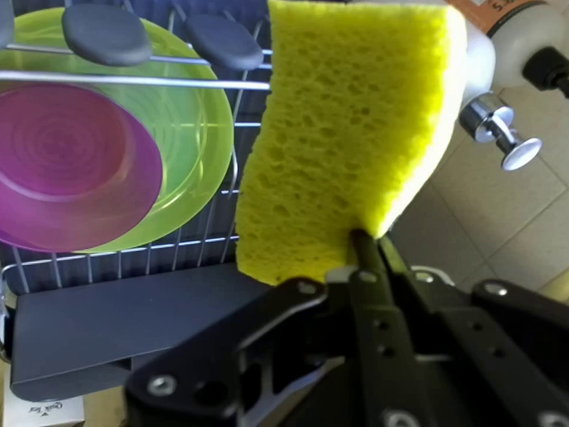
- the spot at pixel (259,317) camera depth (inches): 4.2
- viewer distance to the green plate at pixel (198,148) (inches): 14.5
- purple bowl in frame: yep
- how much farther the spot at pixel (79,399) is than the spot at pixel (519,185) (inches): 8.5
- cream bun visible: nope
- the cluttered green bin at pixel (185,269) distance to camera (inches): not found
- pixel of the yellow sponge: (346,130)
